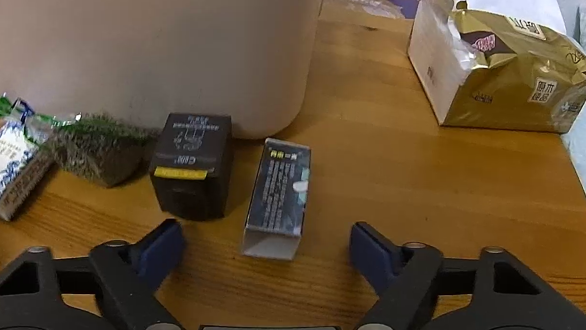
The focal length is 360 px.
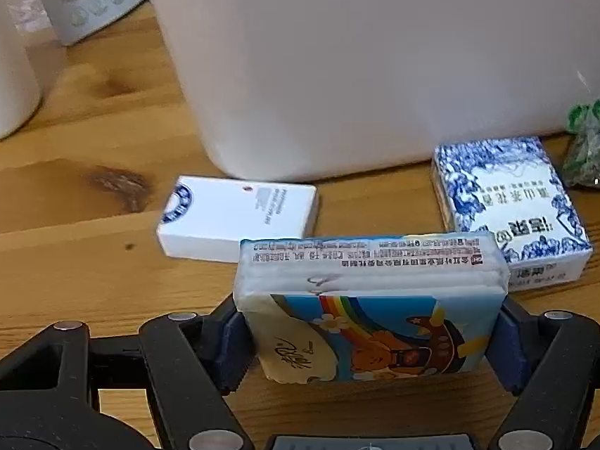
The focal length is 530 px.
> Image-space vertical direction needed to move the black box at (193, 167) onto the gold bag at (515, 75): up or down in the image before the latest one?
up
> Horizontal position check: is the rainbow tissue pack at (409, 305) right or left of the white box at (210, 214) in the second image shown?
right
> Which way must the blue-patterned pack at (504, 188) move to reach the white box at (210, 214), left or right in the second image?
left
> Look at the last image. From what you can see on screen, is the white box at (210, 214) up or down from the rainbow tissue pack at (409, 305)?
up
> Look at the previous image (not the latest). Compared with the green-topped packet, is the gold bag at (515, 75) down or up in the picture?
up
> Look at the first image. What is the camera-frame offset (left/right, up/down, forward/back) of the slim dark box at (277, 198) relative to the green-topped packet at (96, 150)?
right: 86 mm, down: 20 mm, back: 5 mm
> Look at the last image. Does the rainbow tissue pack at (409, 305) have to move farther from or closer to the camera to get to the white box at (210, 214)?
farther
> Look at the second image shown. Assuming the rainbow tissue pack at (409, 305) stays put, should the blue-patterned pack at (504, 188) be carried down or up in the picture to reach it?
down
